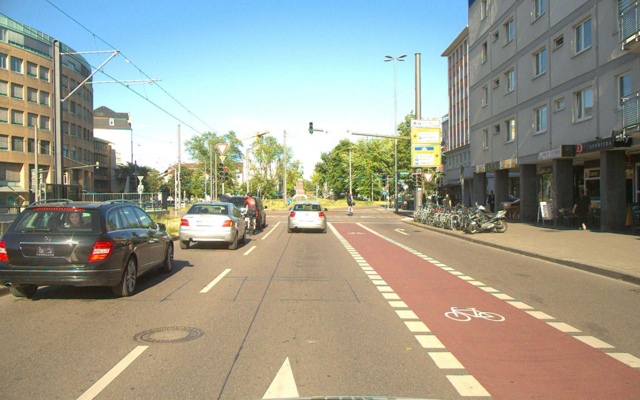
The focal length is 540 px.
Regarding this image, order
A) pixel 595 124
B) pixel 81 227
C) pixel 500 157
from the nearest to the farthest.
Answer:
pixel 81 227 → pixel 595 124 → pixel 500 157

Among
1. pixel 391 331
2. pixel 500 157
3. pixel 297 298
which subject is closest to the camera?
pixel 391 331

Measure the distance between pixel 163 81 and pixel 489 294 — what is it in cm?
1633

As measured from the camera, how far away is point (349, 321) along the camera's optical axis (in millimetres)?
6938

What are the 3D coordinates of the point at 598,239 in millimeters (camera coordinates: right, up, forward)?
(9200, -1364, 18120)

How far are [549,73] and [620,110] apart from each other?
6732 millimetres

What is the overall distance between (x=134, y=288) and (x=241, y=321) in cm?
255

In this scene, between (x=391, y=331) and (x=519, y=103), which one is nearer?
(x=391, y=331)

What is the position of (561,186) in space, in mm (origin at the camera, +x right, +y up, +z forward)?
(11419, 479, 25981)

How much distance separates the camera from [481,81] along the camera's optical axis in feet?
122

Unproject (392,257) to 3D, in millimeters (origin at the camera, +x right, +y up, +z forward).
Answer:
(1809, -1563, 14558)

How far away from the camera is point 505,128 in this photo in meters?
32.7

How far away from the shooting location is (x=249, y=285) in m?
9.68

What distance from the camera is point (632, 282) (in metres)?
10.5

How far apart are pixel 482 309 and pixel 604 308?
6.09 ft

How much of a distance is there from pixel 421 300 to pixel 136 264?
458 cm

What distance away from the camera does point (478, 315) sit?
727 centimetres

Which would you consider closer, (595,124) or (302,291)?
(302,291)

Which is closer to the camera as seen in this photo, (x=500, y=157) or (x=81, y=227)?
(x=81, y=227)

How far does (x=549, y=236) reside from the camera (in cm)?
2018

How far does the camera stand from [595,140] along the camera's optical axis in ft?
71.5

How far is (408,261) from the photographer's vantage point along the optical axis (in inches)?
537

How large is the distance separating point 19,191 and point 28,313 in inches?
3067
